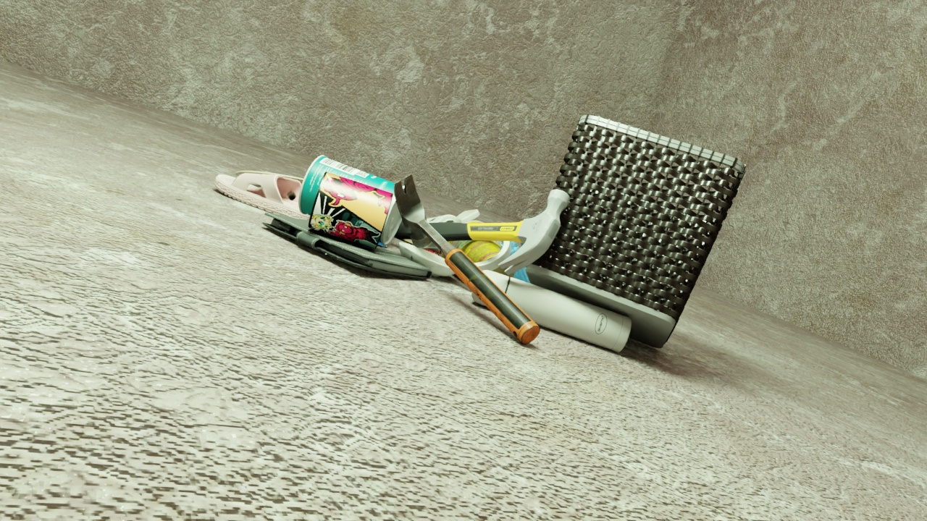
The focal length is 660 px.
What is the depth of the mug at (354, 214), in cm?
94.6
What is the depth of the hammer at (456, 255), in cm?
88.8
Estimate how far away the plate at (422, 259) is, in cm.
104.9
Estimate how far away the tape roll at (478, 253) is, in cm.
103.1
